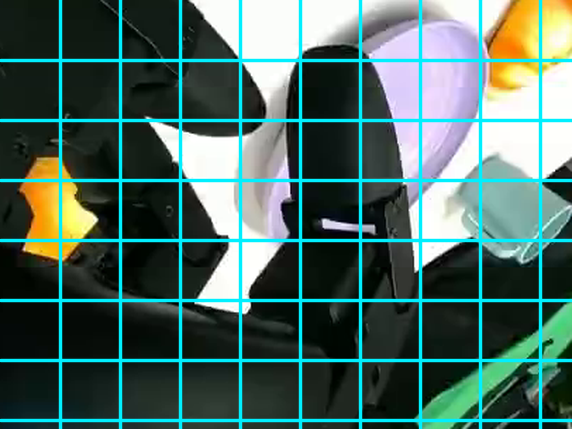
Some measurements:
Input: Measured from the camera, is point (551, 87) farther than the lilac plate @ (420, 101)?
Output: yes
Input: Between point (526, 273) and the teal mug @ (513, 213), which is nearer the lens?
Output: teal mug @ (513, 213)
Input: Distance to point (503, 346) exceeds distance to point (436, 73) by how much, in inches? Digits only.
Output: 22.3
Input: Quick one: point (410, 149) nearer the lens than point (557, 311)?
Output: yes
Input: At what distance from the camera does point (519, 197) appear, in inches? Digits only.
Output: 20.8
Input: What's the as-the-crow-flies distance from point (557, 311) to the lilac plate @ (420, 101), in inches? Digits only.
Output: 30.6
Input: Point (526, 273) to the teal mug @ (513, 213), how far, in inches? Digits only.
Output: 22.4
